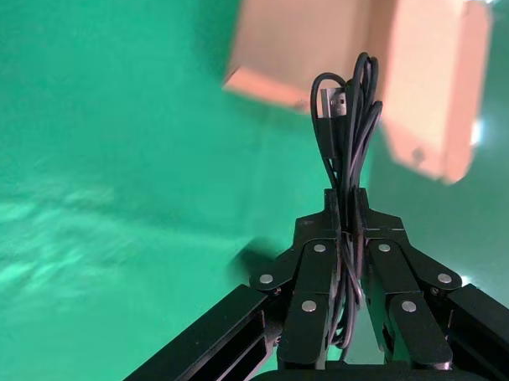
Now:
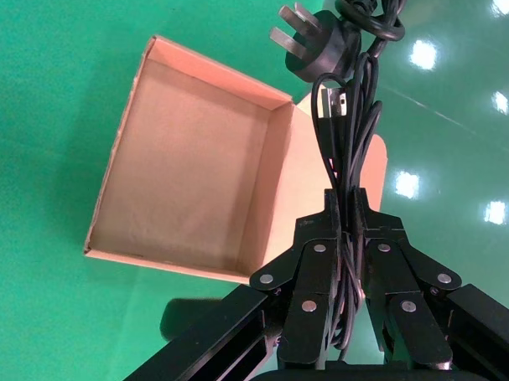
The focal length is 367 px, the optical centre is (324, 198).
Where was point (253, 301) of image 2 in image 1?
on the gripper
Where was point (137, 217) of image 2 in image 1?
[263, 58]
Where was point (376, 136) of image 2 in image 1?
[479, 0]
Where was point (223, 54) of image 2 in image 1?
out of view
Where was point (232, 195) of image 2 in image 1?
[345, 46]
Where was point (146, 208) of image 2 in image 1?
[270, 51]
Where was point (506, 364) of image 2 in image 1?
on the gripper
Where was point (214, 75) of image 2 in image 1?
out of view
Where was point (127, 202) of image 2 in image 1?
[254, 43]
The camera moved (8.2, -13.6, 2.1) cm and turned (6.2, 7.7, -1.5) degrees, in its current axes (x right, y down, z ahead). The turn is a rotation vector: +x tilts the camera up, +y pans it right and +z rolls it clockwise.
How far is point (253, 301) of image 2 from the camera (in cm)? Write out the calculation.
Same point in image 1: it moves with the camera, so can't triangulate
Depth by eye: about 9.3 cm
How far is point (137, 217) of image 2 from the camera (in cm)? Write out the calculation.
Same point in image 1: (263, 58)
Lens distortion: small
Corrected for the turn = (263, 58) rotated by (-6.2, -7.7, 1.5) degrees = (217, 96)
Disparity in y = 96 - 217 = -121 px
Pixels from centre = 96 - 198 = -102 px
Depth = (focal length * move down - pixels from centre * move ahead) / disparity = (367 * (-13.6) - (-102) * 2.1) / (-121) = (-4991.2 - (-214.2)) / (-121) = -4777 / (-121) = 39.5 cm
